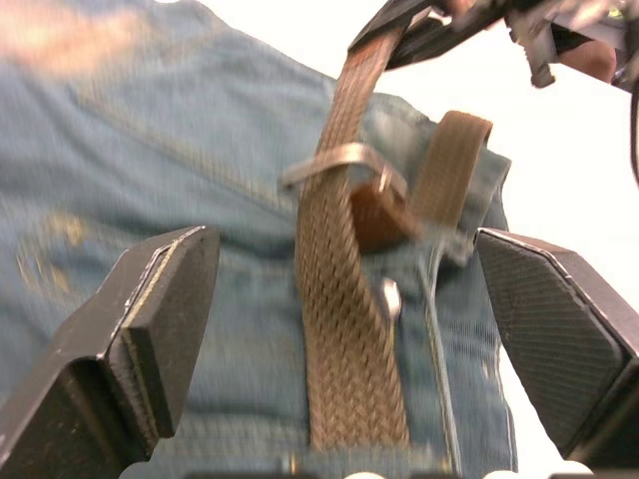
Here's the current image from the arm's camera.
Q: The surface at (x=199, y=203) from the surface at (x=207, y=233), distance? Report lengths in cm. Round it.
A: 13cm
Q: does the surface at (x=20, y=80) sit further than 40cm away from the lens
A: No
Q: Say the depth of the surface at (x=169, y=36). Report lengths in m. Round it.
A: 0.31m
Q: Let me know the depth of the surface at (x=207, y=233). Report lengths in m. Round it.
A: 0.09m
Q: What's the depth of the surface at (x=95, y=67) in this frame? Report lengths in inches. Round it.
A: 10in
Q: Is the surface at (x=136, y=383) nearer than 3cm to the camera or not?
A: No
